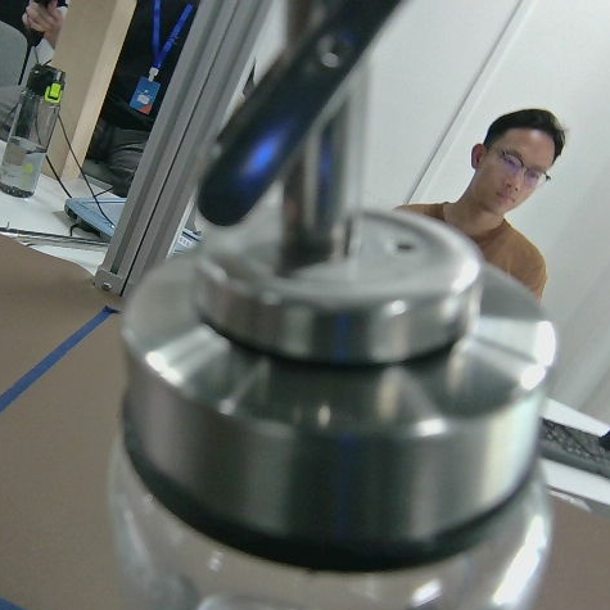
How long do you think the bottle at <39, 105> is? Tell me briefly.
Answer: Roughly 0.236 m.
